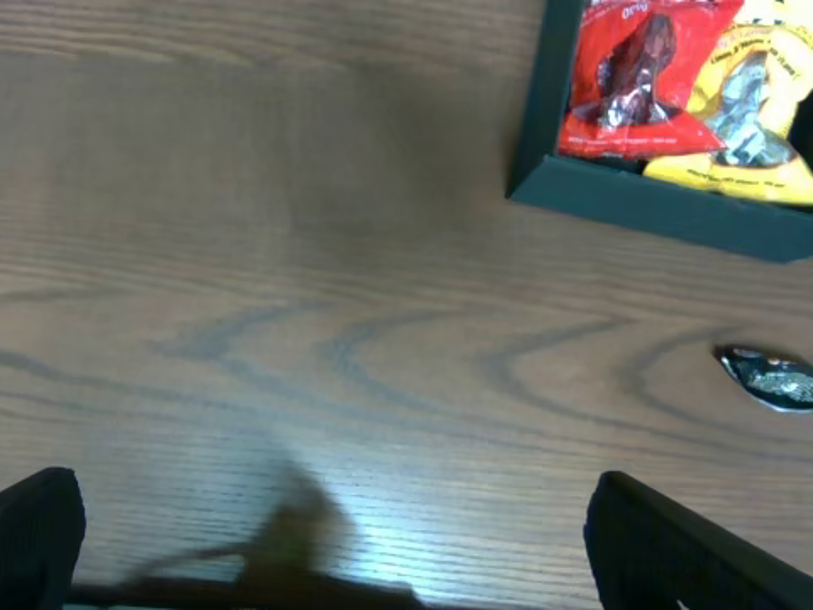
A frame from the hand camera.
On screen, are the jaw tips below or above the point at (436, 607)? above
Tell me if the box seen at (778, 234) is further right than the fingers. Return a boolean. true
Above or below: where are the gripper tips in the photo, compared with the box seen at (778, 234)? below
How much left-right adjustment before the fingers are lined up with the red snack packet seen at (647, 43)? right 0.202 m
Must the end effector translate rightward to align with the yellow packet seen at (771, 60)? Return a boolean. true
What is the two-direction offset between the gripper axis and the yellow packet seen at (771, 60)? right 0.292 m, then up 0.059 m
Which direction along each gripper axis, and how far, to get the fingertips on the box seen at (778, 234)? right 0.287 m, then down 0.040 m, then forward 0.262 m
